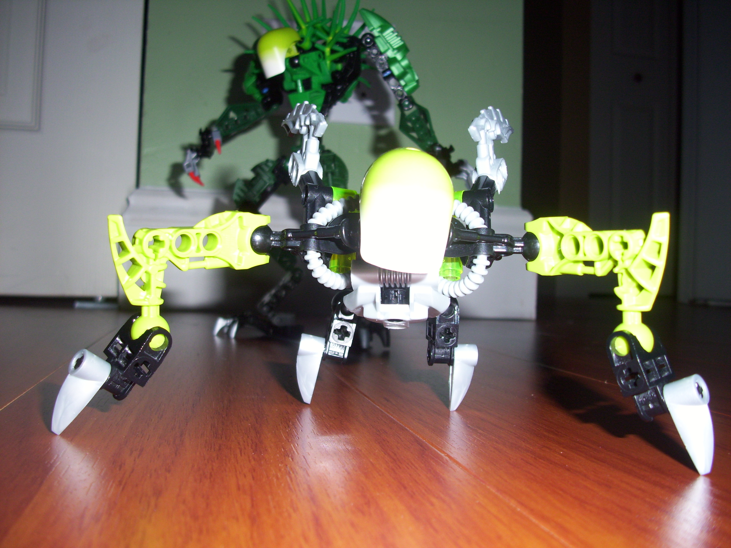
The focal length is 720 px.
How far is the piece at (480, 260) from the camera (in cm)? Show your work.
Edges: (472, 207), (454, 297)
Actual size ≈ 3.1 cm
Size in the image = √((472 - 454)² + (297 - 207)²) = 92 px
Depth = focal length · actual size / size in the image = 720 · 3.1 / 92 = 24.3 cm
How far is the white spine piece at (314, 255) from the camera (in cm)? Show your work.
Edges: (333, 200), (336, 289)
Actual size ≈ 3.0 cm
Size in the image = √((336 - 333)² + (289 - 200)²) = 89 px
Depth = focal length · actual size / size in the image = 720 · 3.0 / 89 = 24.3 cm
